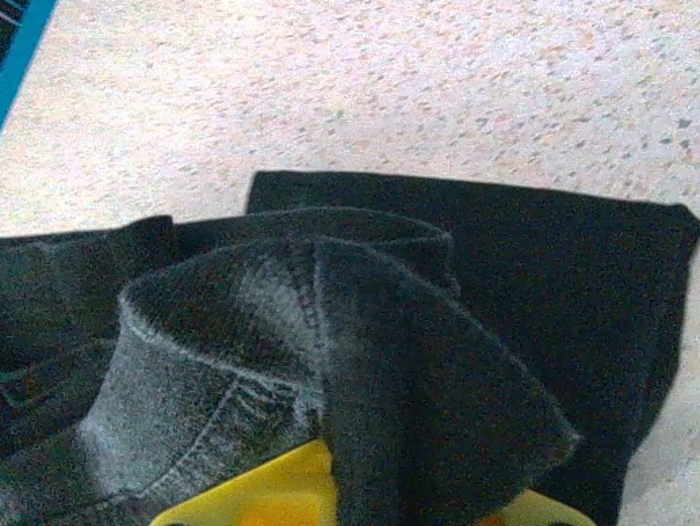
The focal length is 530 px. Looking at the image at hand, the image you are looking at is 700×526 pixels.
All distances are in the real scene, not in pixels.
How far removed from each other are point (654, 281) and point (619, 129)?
6.6 centimetres

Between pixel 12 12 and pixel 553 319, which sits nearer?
pixel 553 319

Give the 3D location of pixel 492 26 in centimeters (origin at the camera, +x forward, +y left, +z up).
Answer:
(26.2, -7.1, 11.7)

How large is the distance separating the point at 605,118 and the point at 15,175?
51.0cm

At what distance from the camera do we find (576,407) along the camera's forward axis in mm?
189

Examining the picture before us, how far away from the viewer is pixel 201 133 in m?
0.365

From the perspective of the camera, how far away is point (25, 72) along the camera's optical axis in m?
0.574

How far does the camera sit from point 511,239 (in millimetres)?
222

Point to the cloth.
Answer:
[385,414]

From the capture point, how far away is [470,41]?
0.266 metres

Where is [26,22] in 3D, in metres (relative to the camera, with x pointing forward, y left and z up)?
(0.606, 0.367, 0.273)

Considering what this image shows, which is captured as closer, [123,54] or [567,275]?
[567,275]

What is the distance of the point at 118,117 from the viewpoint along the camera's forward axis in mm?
429

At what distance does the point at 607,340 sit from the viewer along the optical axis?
19.0 cm

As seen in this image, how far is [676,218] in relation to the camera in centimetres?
19.4

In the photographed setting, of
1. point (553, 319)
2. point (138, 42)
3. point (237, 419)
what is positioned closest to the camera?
point (237, 419)

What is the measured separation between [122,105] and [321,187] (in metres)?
0.236

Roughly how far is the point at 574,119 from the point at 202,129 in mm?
244
